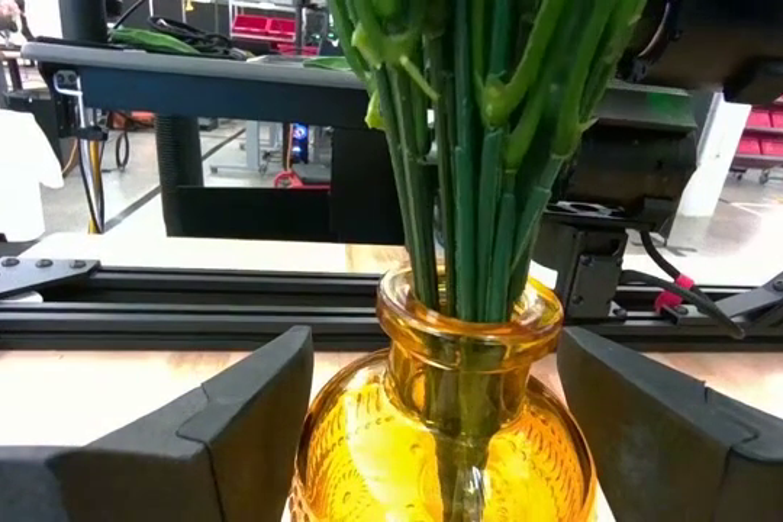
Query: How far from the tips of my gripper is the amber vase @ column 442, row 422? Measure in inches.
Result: roughly 1.2 inches
